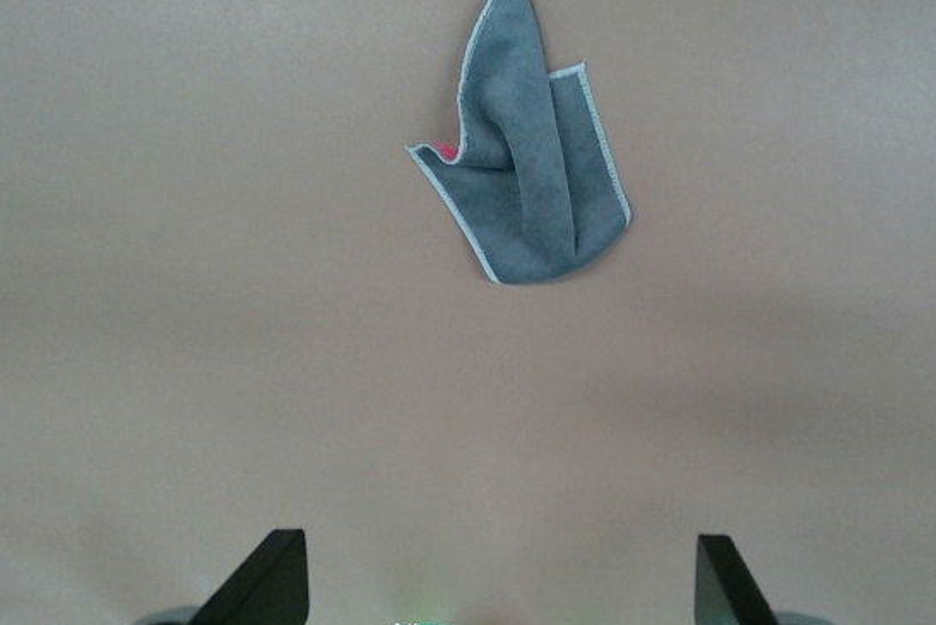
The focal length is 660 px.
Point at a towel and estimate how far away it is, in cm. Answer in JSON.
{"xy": [531, 187], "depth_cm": 55.8}
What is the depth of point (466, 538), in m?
0.693
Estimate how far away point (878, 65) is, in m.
0.561
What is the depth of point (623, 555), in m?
0.701
